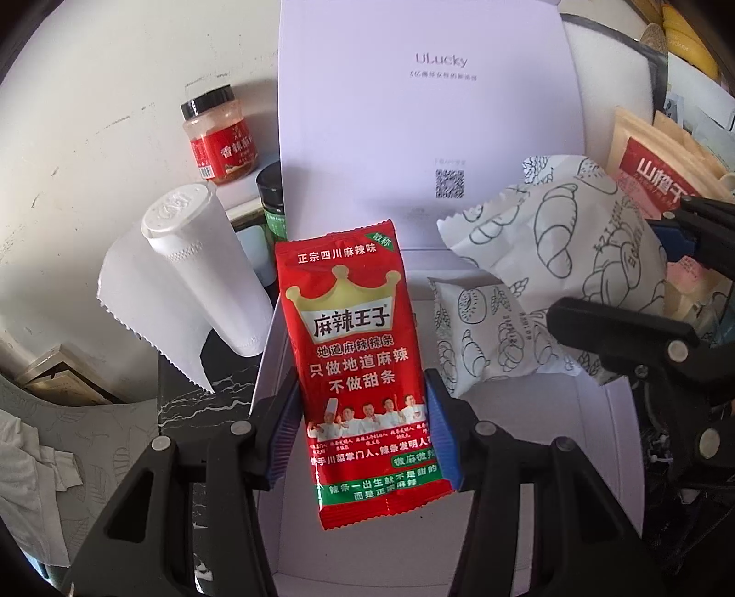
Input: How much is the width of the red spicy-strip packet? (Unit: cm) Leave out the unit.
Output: 4.9
